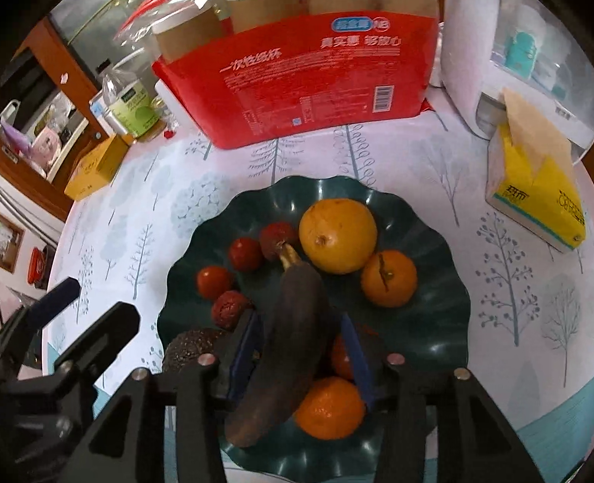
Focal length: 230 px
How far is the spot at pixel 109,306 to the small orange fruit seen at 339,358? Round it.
28 cm
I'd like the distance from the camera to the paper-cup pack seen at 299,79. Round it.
18 cm
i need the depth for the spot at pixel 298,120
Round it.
23 cm
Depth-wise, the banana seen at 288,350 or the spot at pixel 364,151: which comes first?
the banana seen at 288,350
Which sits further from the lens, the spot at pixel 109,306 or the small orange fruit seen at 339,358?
the spot at pixel 109,306
